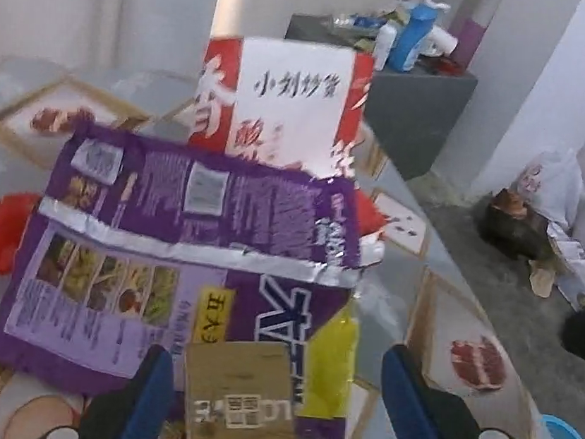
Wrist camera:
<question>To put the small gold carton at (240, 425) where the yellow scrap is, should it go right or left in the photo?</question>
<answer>right</answer>
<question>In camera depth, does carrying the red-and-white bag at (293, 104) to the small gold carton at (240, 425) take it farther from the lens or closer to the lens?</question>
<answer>closer</answer>
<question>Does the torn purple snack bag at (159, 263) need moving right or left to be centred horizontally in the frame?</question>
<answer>right</answer>
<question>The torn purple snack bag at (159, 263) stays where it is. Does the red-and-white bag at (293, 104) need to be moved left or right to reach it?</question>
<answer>left</answer>
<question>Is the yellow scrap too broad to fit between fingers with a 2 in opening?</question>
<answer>no</answer>
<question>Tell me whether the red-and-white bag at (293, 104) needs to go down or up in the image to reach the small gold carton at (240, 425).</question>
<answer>down</answer>
